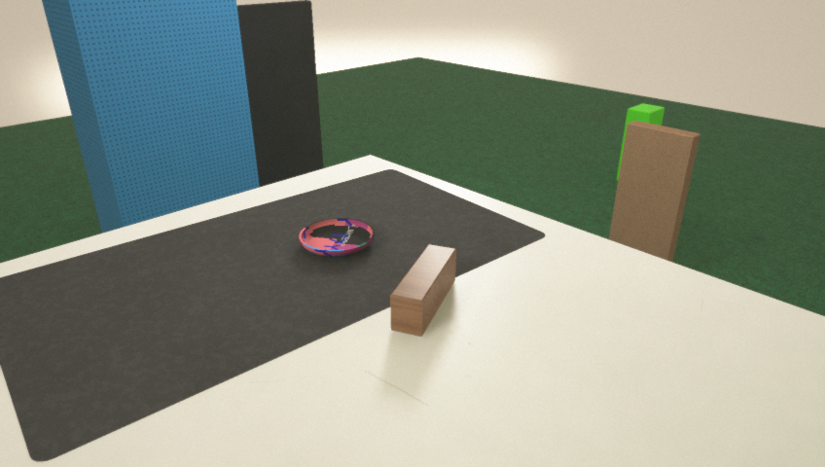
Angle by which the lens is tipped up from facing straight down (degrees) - 64 deg
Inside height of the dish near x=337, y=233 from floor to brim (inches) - 0.3 in
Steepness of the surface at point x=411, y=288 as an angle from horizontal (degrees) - 0 deg
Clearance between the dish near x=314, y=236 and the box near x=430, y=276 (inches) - 2.3 in
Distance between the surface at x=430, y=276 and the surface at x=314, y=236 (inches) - 5.6 in
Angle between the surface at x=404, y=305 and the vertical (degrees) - 0 deg
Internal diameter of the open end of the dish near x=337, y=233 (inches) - 2.2 in
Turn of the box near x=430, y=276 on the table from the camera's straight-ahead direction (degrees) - 20 deg
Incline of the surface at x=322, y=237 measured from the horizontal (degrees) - 1 deg
